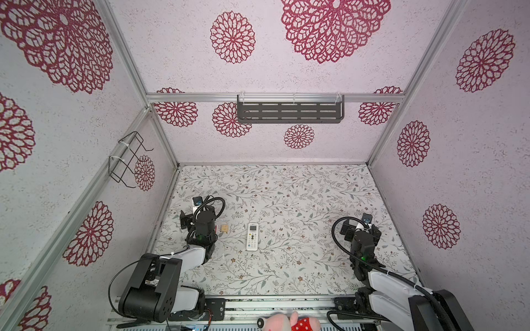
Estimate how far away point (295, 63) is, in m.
0.853
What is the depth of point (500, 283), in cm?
59.4
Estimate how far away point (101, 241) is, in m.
0.714
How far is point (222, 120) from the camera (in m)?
1.060
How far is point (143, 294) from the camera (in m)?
0.431
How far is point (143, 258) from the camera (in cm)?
47.0
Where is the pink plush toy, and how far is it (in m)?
(277, 322), 0.668 m
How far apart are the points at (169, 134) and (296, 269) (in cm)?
93.5
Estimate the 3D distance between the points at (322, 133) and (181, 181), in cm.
82.6
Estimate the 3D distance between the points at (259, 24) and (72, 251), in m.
0.965
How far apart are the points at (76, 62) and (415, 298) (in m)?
1.092
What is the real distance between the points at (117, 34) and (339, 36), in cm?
82.3
